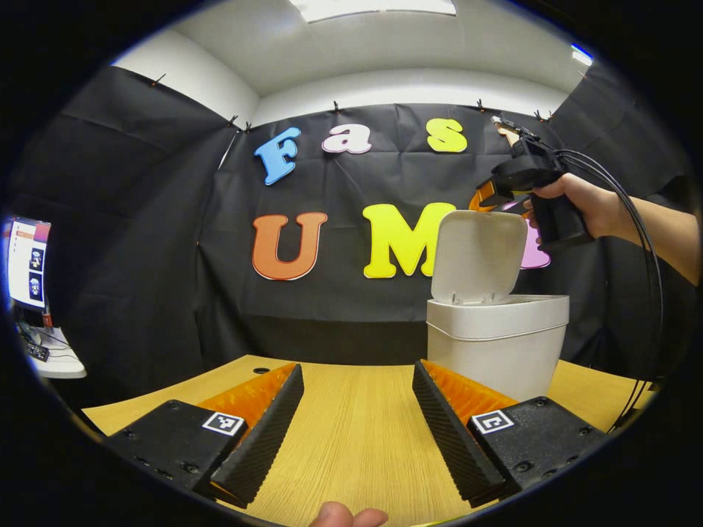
how about the surface at 359,179, is it farther than 0.4 m from the camera
True or false? -> true
Tell me how far into the scene the surface at 447,319 sits, measured from the camera. Measure in metres. Digits only. -> 0.280
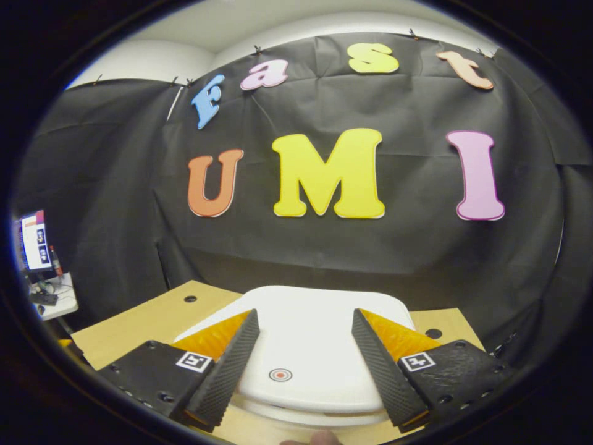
how about the surface at 262,112, is it farther than 0.4 m from the camera
True or false? -> true
Tell me how far into the scene the surface at 378,133 sits, measured from the camera. Measure in metres. Digits only. -> 0.476
